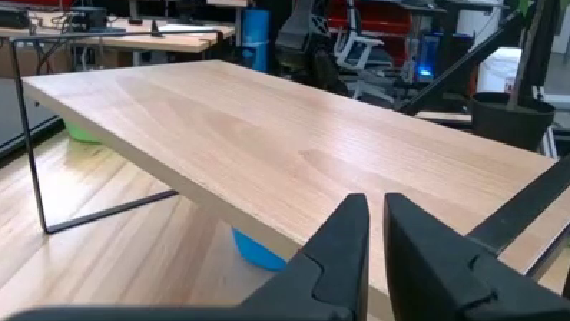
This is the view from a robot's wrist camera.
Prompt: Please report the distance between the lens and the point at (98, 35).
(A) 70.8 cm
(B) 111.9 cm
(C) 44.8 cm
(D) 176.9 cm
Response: D

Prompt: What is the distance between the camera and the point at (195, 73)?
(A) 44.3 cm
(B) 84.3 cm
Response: A

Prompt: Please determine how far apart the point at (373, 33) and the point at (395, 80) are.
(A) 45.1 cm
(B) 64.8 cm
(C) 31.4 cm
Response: A

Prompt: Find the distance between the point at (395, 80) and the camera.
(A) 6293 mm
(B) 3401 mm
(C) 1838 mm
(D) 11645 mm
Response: B

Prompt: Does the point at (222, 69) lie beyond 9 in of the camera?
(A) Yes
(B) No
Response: A

